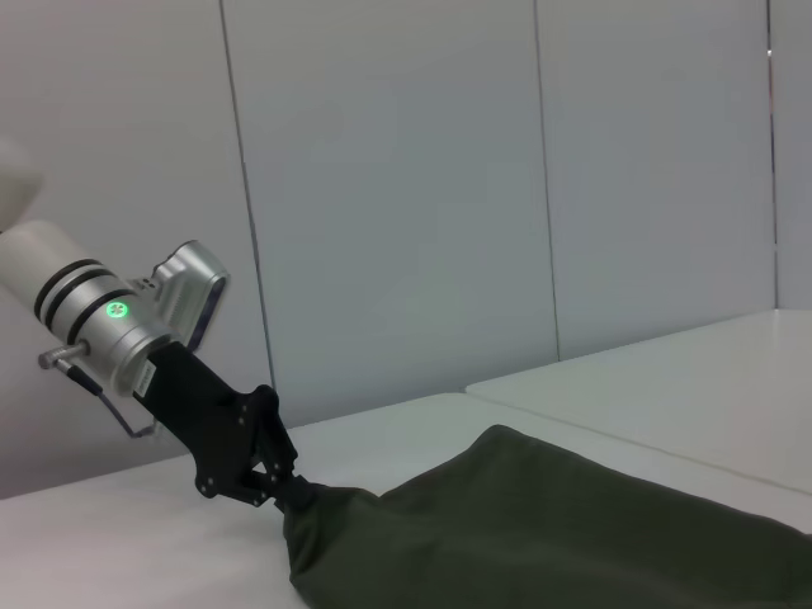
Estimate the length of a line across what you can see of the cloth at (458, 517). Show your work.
Real size ~ 31.6 cm
Opposite edges: (286, 517), (764, 517)
Size in the image = 764 - 286 = 478 px
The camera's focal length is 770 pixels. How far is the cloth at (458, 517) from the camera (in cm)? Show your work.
Distance = focal length * real size / size in the image = 770 * 31.6 / 478 = 50.9 cm
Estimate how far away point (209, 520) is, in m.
0.600
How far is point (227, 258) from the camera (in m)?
0.854
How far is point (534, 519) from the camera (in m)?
0.531
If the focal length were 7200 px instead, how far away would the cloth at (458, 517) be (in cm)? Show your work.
Distance = focal length * real size / size in the image = 7200 * 31.6 / 478 = 476.0 cm
